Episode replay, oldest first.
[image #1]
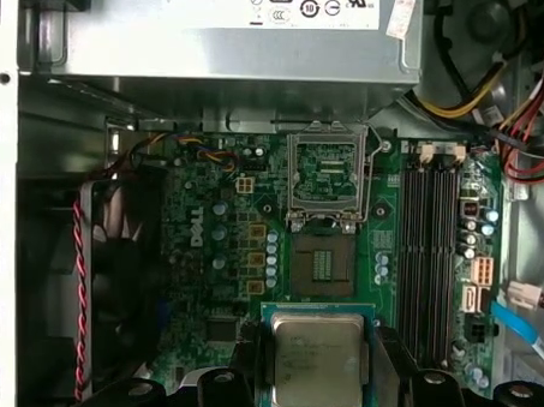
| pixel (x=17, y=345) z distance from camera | 0.169 metres. |
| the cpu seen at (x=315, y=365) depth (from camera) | 0.159 metres. |
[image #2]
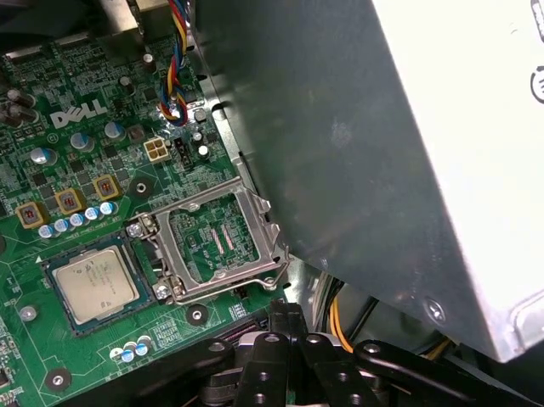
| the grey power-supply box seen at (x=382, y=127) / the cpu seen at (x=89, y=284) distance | 0.160 metres. |
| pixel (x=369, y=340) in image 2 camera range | 0.112 metres. |
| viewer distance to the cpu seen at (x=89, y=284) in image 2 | 0.165 metres. |
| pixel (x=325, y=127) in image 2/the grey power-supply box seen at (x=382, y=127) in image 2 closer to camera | The grey power-supply box seen at (x=382, y=127) in image 2. |
